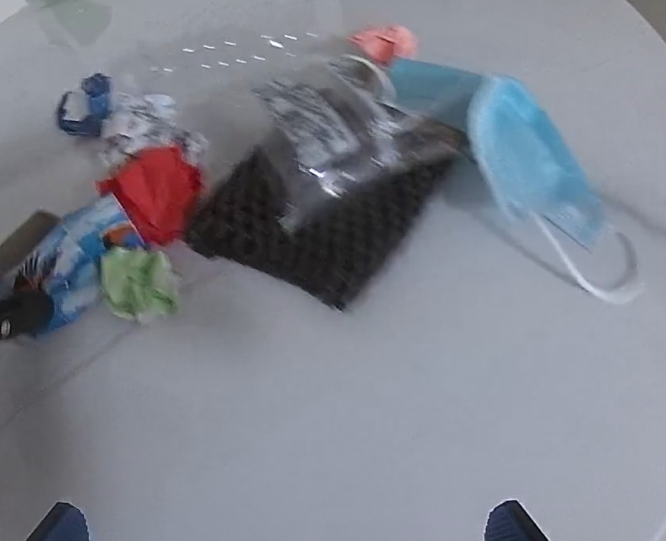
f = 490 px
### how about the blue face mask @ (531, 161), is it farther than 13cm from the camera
Yes

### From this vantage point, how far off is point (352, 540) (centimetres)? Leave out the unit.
17

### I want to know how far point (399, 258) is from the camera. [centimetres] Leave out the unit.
24

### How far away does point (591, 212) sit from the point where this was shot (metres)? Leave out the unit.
0.23

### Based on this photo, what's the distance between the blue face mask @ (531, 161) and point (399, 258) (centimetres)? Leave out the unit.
9

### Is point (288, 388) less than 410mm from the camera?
Yes

